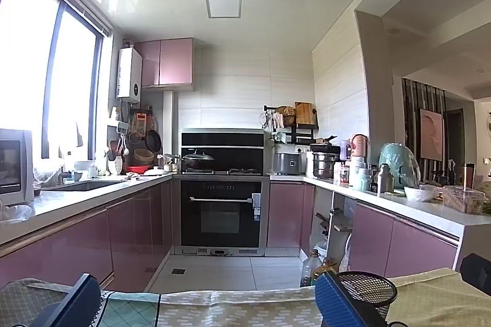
Question: Range to the oven at 223,210? Tell me briefly.
Answer: About 250 cm from the camera.

Question: will need to grip the oven at 223,210, how wide is it
Tell me briefly.
Answer: The oven at 223,210: about 87 cm.

